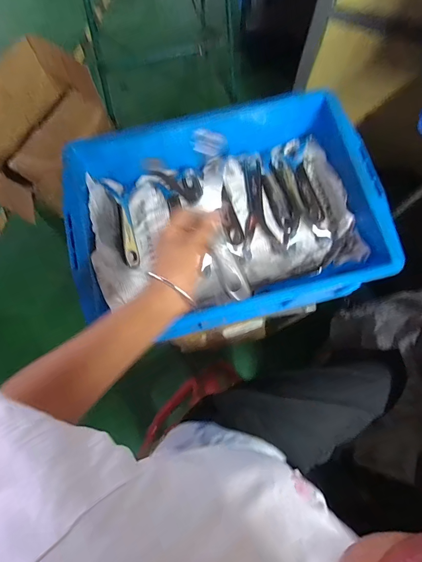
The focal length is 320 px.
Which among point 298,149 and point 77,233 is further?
point 298,149

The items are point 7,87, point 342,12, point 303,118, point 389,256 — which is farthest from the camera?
point 7,87

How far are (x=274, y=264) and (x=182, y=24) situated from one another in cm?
158.7

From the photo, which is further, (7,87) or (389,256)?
(7,87)

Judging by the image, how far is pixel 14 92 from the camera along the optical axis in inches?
42.17

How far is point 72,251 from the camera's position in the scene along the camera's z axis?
1.617 ft

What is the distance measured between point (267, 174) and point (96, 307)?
40.2cm

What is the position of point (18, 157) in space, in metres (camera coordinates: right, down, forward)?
(-0.640, -0.409, 1.050)

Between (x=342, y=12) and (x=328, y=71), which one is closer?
(x=342, y=12)

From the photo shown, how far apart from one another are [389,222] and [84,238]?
0.477 metres

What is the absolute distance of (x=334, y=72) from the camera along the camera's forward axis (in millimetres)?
928

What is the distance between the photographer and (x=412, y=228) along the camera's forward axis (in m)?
0.988

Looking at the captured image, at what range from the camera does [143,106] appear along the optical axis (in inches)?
56.94

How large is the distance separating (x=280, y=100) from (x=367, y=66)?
0.480 m

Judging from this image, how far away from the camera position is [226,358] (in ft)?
3.353

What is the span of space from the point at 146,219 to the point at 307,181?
1.034ft

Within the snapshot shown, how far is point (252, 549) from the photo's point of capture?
17.3cm

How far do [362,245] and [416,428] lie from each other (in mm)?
439

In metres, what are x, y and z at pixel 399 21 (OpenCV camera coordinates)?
(0.540, -0.744, 0.905)

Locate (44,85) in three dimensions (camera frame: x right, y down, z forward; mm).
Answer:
(-576, -678, 1095)

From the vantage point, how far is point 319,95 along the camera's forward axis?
1.901ft

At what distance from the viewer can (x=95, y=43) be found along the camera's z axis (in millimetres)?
1144

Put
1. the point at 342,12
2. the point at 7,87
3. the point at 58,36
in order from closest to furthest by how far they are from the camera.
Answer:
the point at 342,12, the point at 7,87, the point at 58,36
